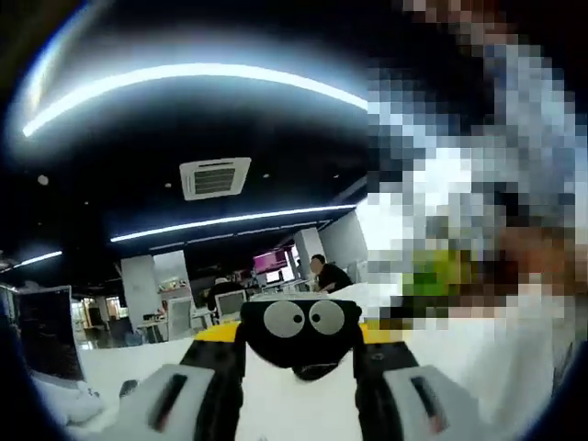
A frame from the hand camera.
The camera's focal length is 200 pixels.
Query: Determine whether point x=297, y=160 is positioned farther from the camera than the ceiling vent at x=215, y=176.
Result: Yep.
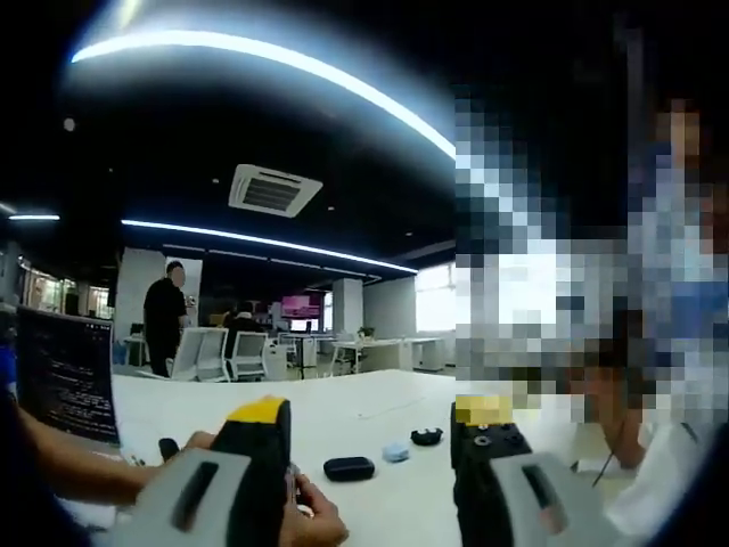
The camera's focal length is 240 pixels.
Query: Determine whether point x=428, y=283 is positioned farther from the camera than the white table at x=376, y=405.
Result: Yep.
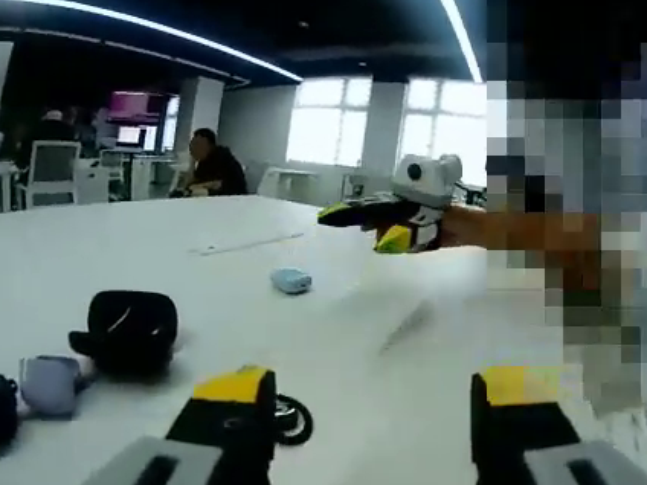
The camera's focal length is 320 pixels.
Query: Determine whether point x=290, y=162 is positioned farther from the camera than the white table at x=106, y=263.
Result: Yep.
